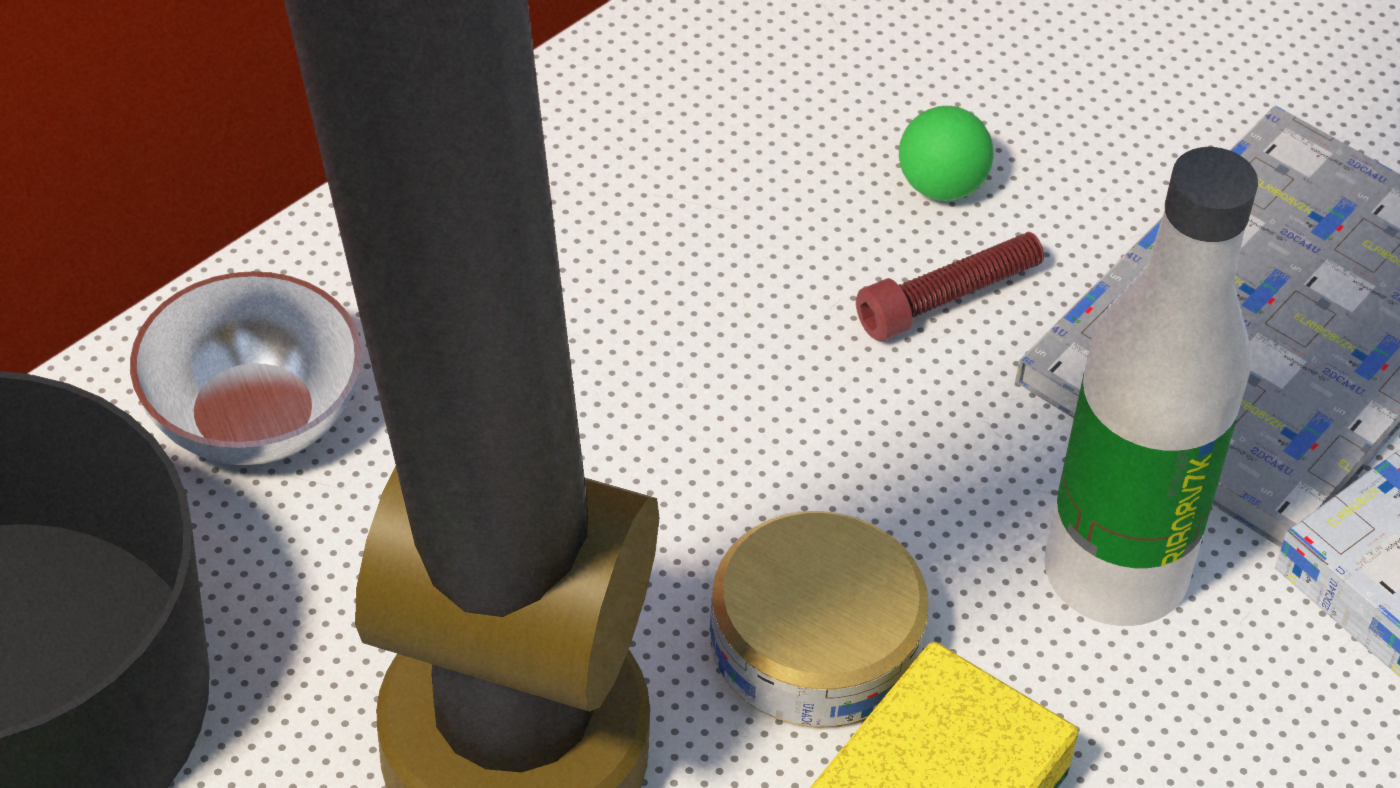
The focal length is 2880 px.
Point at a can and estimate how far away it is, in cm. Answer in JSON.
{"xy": [817, 617], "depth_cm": 111.7}
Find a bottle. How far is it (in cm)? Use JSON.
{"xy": [1157, 406], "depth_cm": 105.6}
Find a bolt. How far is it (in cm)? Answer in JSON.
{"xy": [942, 285], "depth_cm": 125.2}
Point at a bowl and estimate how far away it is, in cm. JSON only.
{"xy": [246, 366], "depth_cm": 122.7}
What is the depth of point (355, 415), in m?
1.217
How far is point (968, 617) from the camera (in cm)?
116.3
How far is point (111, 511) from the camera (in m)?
1.148
